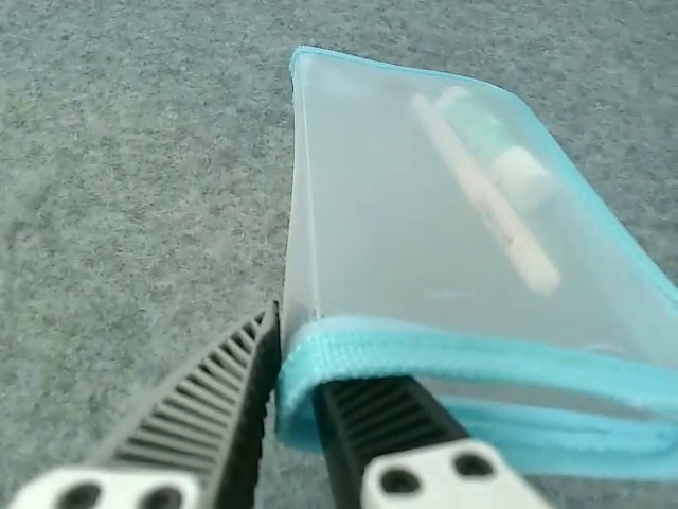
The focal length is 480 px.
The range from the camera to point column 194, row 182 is 23 cm.
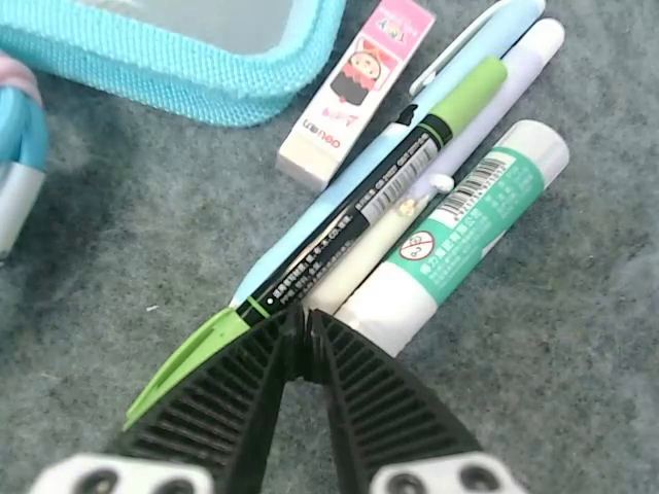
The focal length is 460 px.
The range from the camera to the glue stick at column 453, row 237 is 13 cm.
